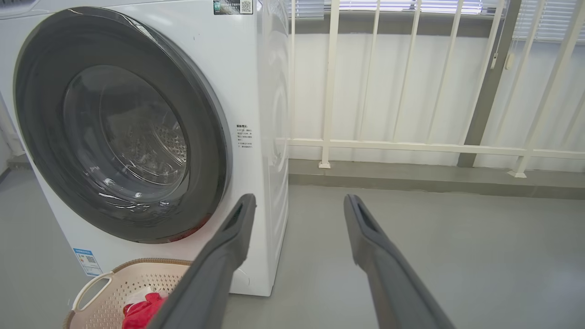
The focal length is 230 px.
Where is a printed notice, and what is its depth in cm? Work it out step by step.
Location: (242, 131)
Edge pixels: (244, 124), (244, 148)
Apparent size = 148 - 124 = 24 px
Actual size ≈ 4.6 cm
Distance = focal length * actual size / apparent size = 230 * 4.6 / 24 = 44.1 cm
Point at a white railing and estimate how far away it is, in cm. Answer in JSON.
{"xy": [524, 152], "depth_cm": 124.7}
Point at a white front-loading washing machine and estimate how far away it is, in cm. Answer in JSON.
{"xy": [143, 83], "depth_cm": 44.0}
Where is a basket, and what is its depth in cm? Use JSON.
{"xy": [157, 272], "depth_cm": 62.0}
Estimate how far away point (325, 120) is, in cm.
130.6
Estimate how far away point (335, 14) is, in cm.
109.3
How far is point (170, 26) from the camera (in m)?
0.384
